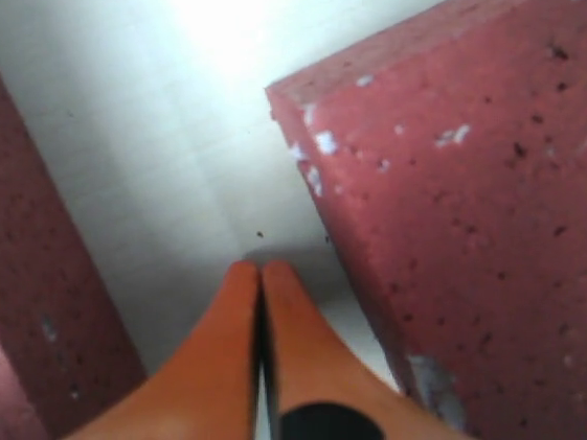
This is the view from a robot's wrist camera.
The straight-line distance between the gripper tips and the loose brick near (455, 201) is 5.4 centimetres.
